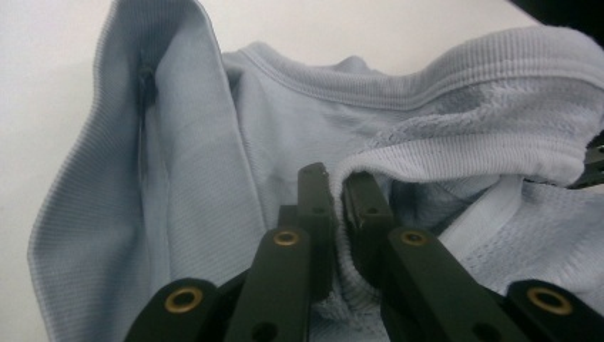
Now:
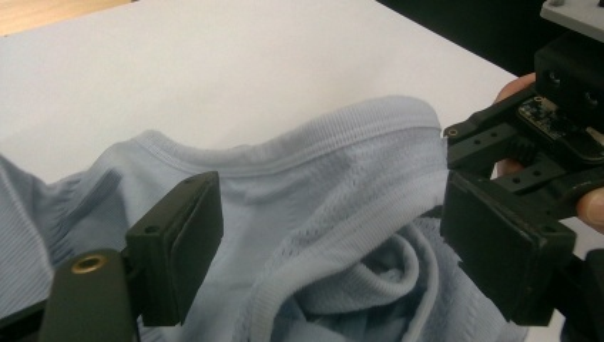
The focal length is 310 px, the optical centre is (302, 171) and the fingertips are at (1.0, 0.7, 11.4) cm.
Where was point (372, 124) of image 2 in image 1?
[532, 60]
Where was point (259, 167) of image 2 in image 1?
[392, 100]
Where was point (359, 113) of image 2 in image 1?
[518, 42]
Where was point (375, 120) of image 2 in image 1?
[538, 55]
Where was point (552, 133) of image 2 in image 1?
out of view
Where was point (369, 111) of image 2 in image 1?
[534, 42]
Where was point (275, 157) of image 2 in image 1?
[413, 92]
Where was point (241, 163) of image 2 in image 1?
[369, 91]
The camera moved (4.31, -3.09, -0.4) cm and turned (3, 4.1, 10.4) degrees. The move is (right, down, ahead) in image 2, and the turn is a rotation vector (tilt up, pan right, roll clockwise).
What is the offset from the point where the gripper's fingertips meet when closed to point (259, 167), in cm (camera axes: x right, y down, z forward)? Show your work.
Match in image 1: (392, 100)
Lens distortion: small
With the camera's turn undone = (392, 100) rotated by (-3, -4.1, -10.4) degrees = (355, 105)
Parallax in x = 355 − 259 = 96 px
Pixels from centre = 355 − 302 = 53 px
Depth = (focal length × move right − pixels from centre × move ahead) / parallax = (310 × 4.31 − 53 × (-0.4)) / 96 = (1336.1 − (-21.2)) / 96 = 1357.3 / 96 = 14.1 cm
Right of the camera = (x − centre x) × depth / focal length = (259 − 302) × 14.1 / 310 = -2.0 cm
Down from the camera = (y − centre y) × depth / focal length = (167 − 171) × 14.1 / 310 = -0.2 cm
From the fingertips = (right, down, depth) − fingertips = (-2.0, -0.2, 14.1) − (1.0, 0.7, 11.4) = (-3.0, -0.9, 2.7) cm
Between the fingers? no
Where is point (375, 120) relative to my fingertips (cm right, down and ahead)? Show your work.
Match in image 1: (538, 55)
Lens distortion: small
With the camera's turn undone = (538, 55) rotated by (-3, -4.1, -10.4) degrees = (479, 42)
Parallax in x = 479 − 375 = 104 px
Pixels from centre = 479 − 302 = 177 px
Depth = (focal length × move right − pixels from centre × move ahead) / parallax = (310 × 4.31 − 177 × (-0.4)) / 104 = (1336.1 − (-70.8)) / 104 = 1406.9 / 104 = 13.5 cm
Right of the camera = (x − centre x) × depth / focal length = (375 − 302) × 13.5 / 310 = 3.2 cm
Down from the camera = (y − centre y) × depth / focal length = (120 − 171) × 13.5 / 310 = -2.2 cm
From the fingertips = (right, down, depth) − fingertips = (3.2, -2.2, 13.5) − (1.0, 0.7, 11.4) = (2.2, -2.9, 2.1) cm
Between the fingers? no
